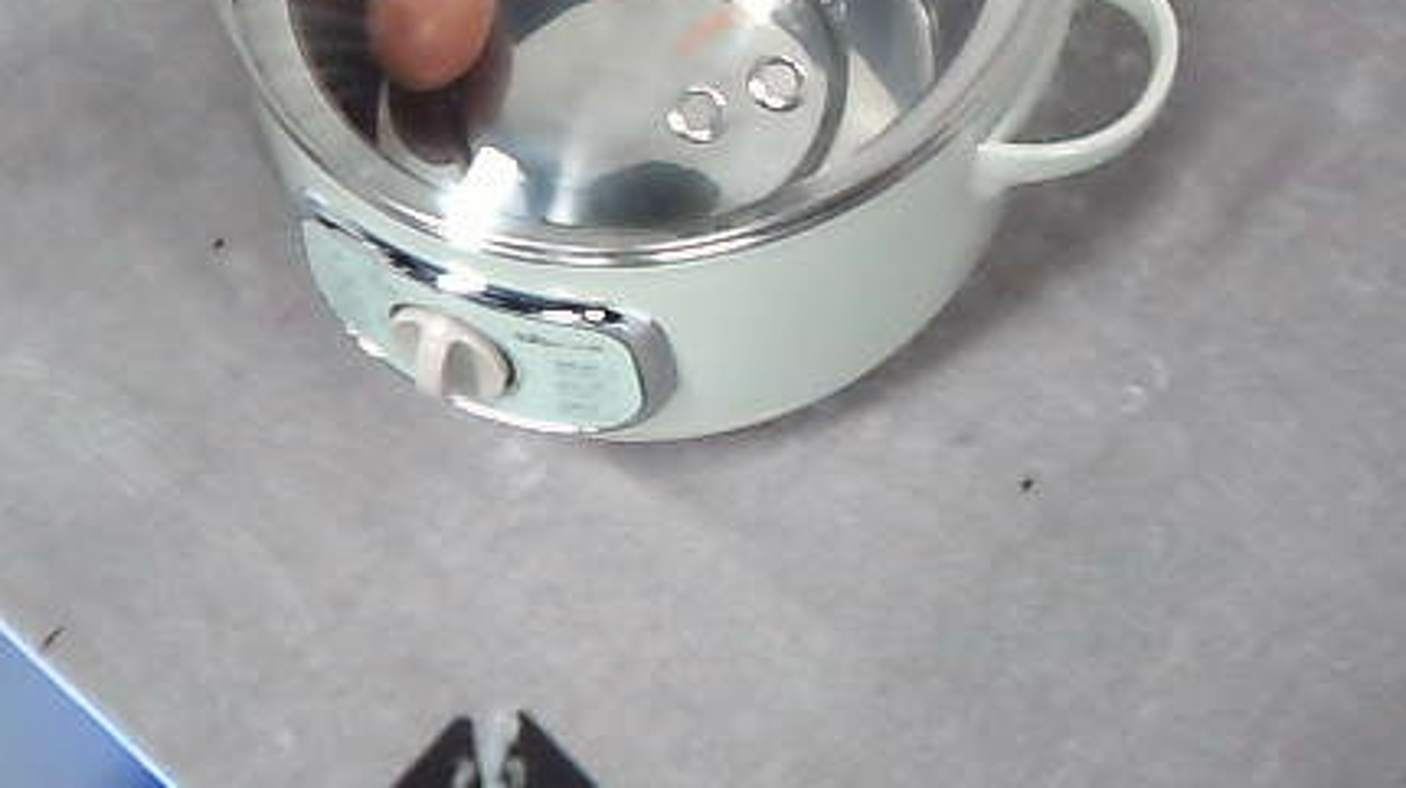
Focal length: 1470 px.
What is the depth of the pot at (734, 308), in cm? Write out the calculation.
Physical size ≈ 25.0 cm
Edges: (243, 67), (1178, 67)
Apparent size = 1178 − 243 = 935 px
Distance from the camera = focal length × physical size / apparent size = 1470 × 25.0 / 935 = 39.3 cm
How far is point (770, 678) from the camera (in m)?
0.465
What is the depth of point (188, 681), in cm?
49.0
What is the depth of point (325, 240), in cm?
42.9
